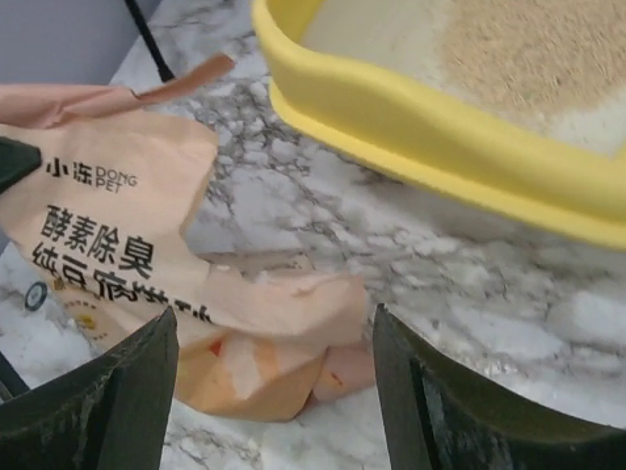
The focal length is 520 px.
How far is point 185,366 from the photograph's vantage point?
1.076 ft

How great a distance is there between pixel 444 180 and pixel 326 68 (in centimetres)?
10.3

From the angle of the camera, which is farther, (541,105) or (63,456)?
(541,105)

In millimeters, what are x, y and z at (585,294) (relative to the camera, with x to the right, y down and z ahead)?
(180, 40, 342)

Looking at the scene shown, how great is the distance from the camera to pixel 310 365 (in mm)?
328

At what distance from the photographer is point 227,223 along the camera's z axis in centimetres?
52.7

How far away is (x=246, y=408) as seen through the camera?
32.7 centimetres

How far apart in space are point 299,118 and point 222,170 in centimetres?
17.8

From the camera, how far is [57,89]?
1.042 feet

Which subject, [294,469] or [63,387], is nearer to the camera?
[63,387]

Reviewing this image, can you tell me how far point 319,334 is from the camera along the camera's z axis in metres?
0.274

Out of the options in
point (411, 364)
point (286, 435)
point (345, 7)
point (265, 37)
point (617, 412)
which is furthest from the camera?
point (345, 7)

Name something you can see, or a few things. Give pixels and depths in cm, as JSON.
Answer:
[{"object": "bag", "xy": [124, 240], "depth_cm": 31.0}]

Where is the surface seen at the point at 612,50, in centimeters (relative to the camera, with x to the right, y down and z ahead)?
(22.2, -13.7, 39.3)

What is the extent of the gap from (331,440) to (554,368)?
165 millimetres

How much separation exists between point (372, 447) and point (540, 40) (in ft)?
1.117

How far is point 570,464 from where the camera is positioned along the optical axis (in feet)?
0.149

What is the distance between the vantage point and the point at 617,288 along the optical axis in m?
0.335
